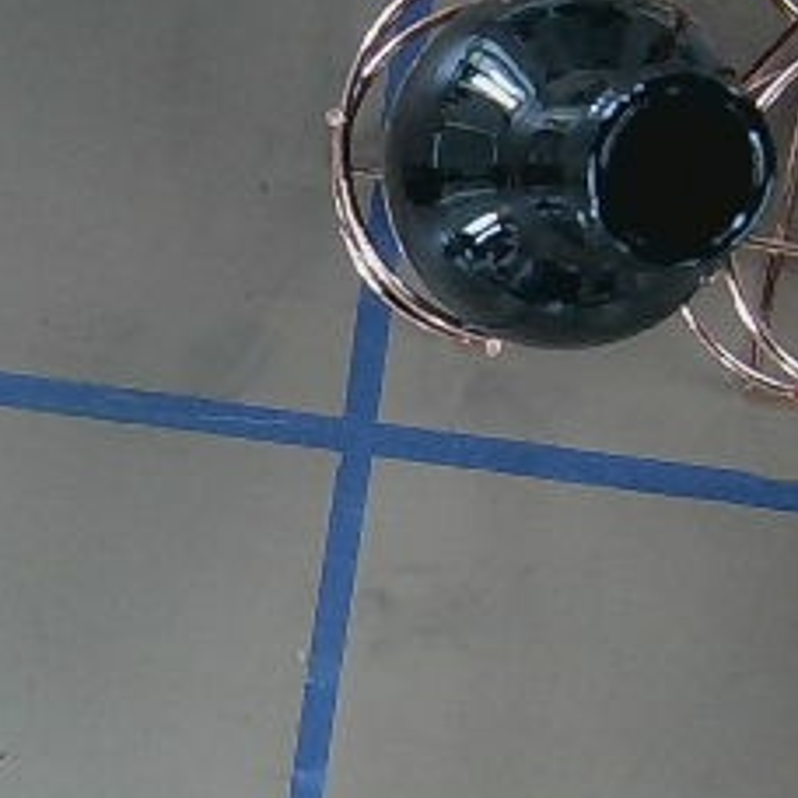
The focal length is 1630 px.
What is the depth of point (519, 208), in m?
0.288
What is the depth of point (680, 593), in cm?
48.3
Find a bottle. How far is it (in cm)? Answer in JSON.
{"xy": [575, 155], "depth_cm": 22.7}
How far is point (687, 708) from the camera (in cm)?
48.6
